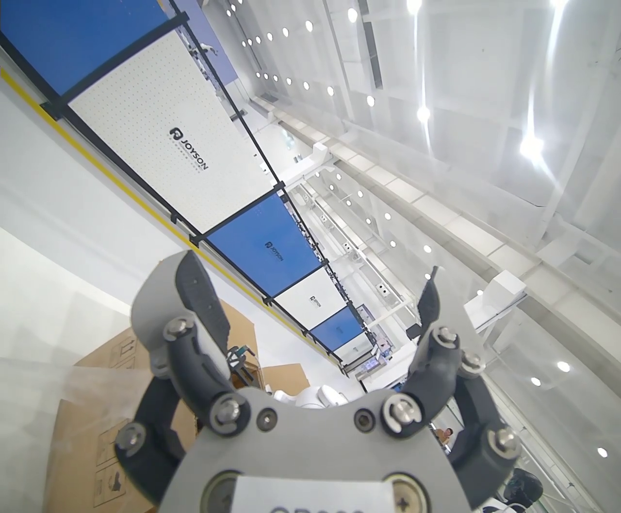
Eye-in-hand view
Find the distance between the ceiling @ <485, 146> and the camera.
461.6 centimetres
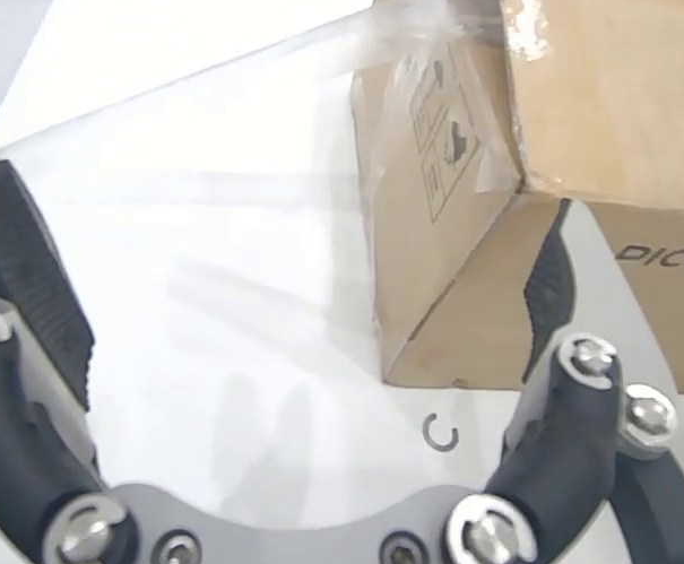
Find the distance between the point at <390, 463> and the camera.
28.4 centimetres
